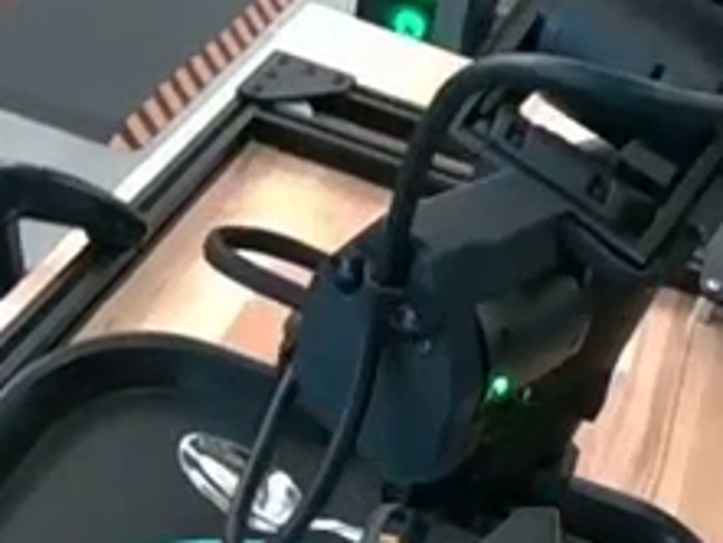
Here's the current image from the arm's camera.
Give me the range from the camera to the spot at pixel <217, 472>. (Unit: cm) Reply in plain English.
By my estimate, the spot at pixel <217, 472> is 50.6 cm from the camera.
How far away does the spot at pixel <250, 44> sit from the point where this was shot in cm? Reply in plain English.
In camera coordinates, the spot at pixel <250, 44> has a depth of 243.7 cm.
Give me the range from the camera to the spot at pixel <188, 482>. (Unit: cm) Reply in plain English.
In this image, the depth of the spot at pixel <188, 482> is roughly 51.1 cm.
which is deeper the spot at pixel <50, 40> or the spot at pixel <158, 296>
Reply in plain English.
For the spot at pixel <50, 40> versus the spot at pixel <158, 296>, the deeper object is the spot at pixel <50, 40>.
